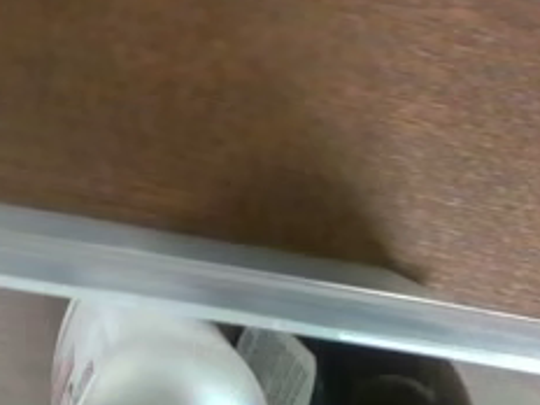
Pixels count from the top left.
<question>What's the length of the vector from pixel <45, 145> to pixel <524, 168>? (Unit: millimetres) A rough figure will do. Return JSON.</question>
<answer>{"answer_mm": 122}</answer>
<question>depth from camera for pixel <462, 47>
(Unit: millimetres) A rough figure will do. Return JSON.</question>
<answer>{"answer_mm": 199}</answer>
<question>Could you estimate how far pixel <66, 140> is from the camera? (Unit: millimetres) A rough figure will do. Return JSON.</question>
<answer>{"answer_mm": 185}</answer>
